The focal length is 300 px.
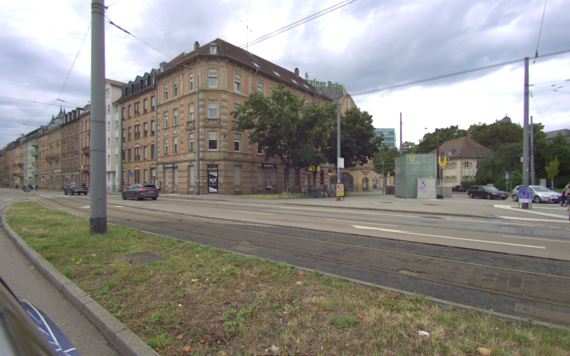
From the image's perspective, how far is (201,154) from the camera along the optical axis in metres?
33.3

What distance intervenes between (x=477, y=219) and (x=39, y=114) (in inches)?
997

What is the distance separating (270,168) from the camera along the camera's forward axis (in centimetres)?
3942

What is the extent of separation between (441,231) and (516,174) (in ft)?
189

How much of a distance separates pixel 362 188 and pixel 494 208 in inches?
1602

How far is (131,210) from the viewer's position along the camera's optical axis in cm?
1712

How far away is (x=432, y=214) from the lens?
15301 millimetres

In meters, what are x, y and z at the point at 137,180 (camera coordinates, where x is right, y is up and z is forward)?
(-21.31, -0.46, 44.16)

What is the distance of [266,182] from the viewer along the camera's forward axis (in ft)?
127

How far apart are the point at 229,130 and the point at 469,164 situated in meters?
59.6

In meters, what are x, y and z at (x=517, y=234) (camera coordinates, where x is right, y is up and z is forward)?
(6.97, -1.65, 8.71)

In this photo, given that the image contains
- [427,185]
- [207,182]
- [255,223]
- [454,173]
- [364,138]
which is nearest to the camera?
[255,223]

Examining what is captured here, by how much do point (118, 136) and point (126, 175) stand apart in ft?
22.2

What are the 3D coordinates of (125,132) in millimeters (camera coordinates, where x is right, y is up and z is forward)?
(-24597, 6909, 46917)

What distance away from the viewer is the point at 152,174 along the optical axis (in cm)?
4158

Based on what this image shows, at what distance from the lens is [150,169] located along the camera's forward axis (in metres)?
41.5

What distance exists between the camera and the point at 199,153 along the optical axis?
33.4 metres

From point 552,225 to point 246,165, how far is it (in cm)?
2901

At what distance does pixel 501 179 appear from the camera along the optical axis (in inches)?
2165

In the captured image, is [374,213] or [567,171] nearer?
[374,213]

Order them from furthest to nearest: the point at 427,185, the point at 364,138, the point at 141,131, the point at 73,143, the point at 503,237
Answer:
the point at 73,143, the point at 141,131, the point at 364,138, the point at 427,185, the point at 503,237

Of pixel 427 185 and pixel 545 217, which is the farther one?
pixel 427 185

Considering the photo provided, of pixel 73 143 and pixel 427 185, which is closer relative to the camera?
pixel 427 185
